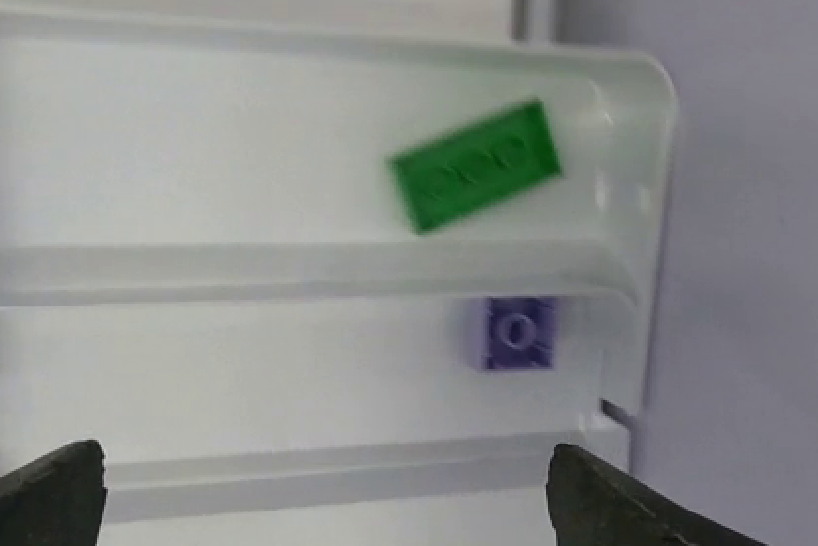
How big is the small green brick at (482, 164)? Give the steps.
True size ≈ 6.2 cm
Edges: (405, 195), (551, 137)
Size in the image = √((551 - 405)² + (195 - 137)²) = 157 px
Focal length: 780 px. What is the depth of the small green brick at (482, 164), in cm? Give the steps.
Distance = focal length · true size / size in the image = 780 · 6.2 / 157 = 30.8 cm
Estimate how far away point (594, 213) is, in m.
0.322
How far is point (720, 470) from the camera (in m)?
0.267
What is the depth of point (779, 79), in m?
0.233
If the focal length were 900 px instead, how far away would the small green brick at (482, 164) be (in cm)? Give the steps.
Distance = focal length · true size / size in the image = 900 · 6.2 / 157 = 35.5 cm
